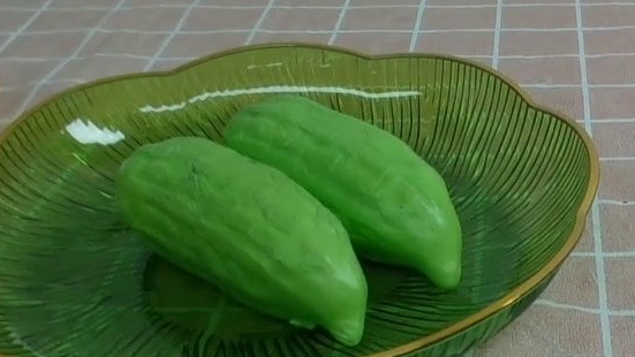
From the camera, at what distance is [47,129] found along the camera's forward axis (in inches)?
18.44

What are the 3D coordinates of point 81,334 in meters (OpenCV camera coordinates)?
(-0.084, 0.056, 0.387)

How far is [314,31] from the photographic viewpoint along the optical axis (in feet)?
2.116

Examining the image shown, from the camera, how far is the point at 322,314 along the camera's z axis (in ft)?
1.174

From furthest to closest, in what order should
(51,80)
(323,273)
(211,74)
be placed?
(51,80) > (211,74) > (323,273)

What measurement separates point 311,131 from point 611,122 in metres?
0.172

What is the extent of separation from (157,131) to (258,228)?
133mm

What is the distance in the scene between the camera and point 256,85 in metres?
0.497

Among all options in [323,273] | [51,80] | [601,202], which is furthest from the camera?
[51,80]

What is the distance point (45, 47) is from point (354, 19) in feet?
0.593

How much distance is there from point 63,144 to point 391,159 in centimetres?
15.1

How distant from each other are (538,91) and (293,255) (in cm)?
23.5

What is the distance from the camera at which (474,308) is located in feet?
1.224

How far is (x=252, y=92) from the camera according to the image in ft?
1.627

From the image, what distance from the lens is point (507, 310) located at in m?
0.326

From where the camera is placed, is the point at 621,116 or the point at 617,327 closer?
the point at 617,327

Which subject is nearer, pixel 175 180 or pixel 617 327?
pixel 617 327

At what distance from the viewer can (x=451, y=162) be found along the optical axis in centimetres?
46.6

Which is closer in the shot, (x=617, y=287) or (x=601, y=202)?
(x=617, y=287)

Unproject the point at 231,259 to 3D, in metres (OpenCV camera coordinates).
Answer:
(-0.030, 0.029, 0.373)

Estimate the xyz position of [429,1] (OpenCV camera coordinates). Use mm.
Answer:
(71, -112, 675)

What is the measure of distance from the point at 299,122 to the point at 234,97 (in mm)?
77

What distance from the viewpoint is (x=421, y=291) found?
0.389 metres
